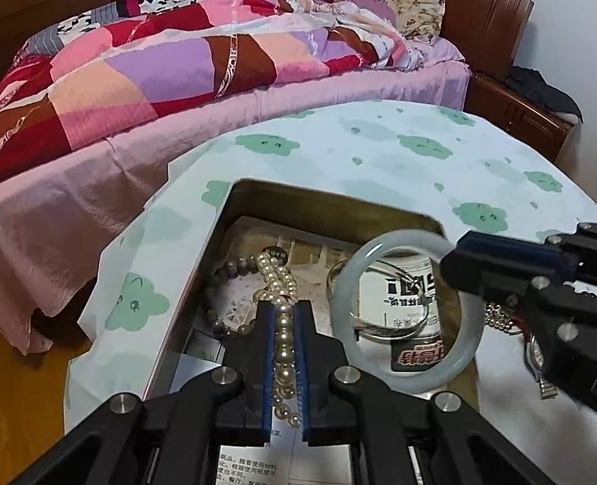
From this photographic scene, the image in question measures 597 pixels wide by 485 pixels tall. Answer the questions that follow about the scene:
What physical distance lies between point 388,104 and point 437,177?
165 mm

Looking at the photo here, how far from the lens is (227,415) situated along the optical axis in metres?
0.070

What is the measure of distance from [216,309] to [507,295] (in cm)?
15.5

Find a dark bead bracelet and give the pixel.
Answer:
(224, 285)

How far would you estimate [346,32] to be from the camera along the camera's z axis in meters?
1.013

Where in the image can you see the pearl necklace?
(285, 338)

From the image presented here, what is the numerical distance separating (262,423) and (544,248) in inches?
4.92

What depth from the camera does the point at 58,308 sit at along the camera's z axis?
632mm

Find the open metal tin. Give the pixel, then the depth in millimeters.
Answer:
(331, 207), 223 millimeters

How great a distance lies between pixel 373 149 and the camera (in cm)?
34.6

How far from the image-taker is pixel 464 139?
0.386m

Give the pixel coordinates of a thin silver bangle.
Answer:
(395, 317)

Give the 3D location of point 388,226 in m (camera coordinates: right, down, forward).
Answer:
(0.064, -0.011, 0.226)

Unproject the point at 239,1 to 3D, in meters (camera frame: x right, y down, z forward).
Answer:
(-0.204, -0.881, 0.952)

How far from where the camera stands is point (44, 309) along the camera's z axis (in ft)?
1.980

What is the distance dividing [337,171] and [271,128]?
0.098 m

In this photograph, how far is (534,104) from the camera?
107.3 centimetres

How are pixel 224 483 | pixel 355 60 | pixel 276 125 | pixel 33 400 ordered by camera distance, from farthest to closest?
1. pixel 355 60
2. pixel 33 400
3. pixel 276 125
4. pixel 224 483

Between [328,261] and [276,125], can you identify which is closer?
[328,261]

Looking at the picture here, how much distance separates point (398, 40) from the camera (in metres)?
1.015

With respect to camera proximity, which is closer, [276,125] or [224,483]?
[224,483]
